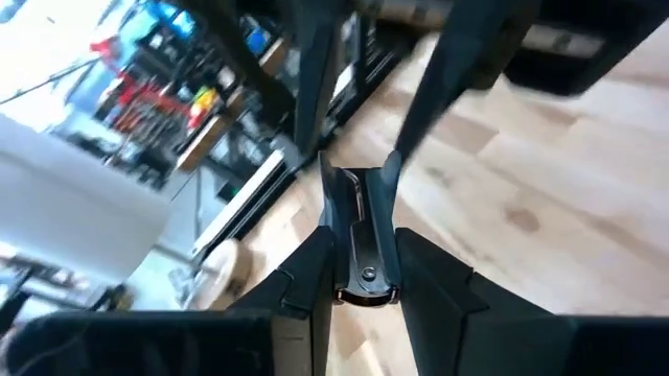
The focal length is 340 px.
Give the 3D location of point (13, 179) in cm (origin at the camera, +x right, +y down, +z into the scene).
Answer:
(-38.3, -1.5, 39.6)

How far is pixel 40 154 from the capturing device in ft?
1.364

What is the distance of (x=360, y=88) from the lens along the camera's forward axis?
655mm

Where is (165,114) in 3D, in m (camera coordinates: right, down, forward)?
(-2.299, -1.036, 4.518)

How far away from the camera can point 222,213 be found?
0.847 m

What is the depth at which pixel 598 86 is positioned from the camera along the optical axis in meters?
0.332

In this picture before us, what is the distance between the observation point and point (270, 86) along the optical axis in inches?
22.21

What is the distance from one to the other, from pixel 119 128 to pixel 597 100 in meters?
5.130

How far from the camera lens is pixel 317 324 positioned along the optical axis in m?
0.062

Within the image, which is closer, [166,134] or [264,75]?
[264,75]

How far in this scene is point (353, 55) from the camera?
0.645 metres

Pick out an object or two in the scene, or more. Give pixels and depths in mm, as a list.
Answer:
- dark stapler (360, 245): 103 mm

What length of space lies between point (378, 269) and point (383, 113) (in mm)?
517

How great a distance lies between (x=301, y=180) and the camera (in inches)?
26.13

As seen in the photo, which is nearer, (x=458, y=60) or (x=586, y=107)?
(x=458, y=60)

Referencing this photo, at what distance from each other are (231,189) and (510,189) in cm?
185.1

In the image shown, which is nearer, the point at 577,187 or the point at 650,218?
the point at 650,218

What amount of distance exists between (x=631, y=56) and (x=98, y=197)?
2.104ft
